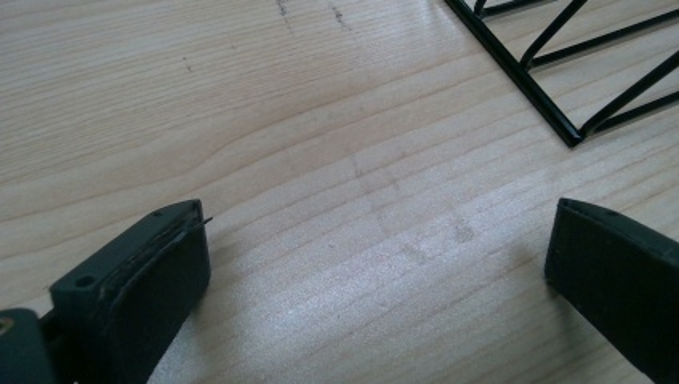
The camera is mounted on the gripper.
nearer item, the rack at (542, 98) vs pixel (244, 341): Pixel (244, 341).
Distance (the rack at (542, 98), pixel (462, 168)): 4.1 centimeters.
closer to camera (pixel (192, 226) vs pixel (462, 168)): Pixel (192, 226).
